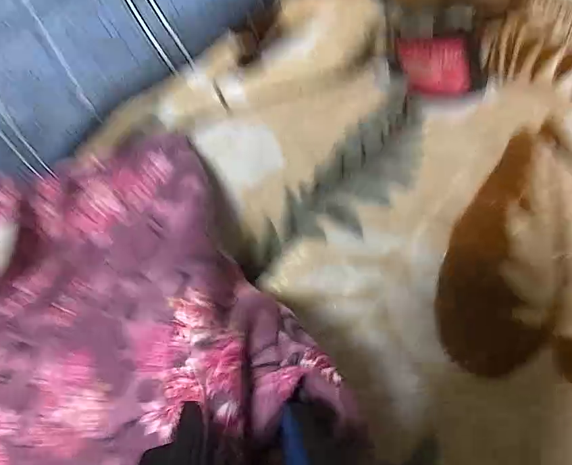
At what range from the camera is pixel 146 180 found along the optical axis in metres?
0.239

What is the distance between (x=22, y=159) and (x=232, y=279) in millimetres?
275

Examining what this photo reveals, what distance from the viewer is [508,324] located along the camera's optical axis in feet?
0.455

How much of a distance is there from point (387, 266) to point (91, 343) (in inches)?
5.58

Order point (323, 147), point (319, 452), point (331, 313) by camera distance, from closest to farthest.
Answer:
point (319, 452) < point (331, 313) < point (323, 147)

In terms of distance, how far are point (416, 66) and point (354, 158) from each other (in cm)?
10.0

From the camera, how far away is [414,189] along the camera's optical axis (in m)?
0.200

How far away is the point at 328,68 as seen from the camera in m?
0.271

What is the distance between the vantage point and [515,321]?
137mm

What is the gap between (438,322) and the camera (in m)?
0.157

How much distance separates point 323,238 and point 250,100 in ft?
0.454

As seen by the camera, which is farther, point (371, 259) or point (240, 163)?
point (240, 163)

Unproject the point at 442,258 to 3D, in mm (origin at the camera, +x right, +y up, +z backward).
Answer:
(68, -9, -172)

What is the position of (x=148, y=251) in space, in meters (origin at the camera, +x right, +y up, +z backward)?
(-0.067, -0.008, -0.195)

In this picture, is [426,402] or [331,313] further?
[331,313]

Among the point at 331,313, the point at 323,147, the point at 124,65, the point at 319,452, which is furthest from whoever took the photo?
the point at 124,65

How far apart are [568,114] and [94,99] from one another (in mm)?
336

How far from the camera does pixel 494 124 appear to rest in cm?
21.3

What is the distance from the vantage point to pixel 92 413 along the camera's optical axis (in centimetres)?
15.0

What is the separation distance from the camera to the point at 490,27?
236mm

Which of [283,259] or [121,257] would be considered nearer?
[283,259]

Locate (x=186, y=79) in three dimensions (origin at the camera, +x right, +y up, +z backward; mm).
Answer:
(-73, 122, -304)

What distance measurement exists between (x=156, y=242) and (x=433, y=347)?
0.442 feet
